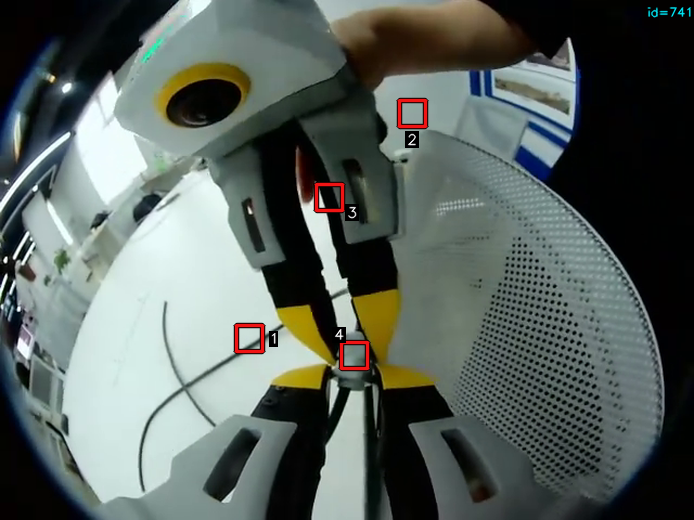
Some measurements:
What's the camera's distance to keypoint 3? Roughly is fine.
about 0.09 m
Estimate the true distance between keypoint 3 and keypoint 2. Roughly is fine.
about 2.10 m
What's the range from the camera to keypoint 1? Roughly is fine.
about 0.30 m
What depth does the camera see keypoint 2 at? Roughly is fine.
about 1.66 m
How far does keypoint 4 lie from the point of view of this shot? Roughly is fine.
about 0.11 m
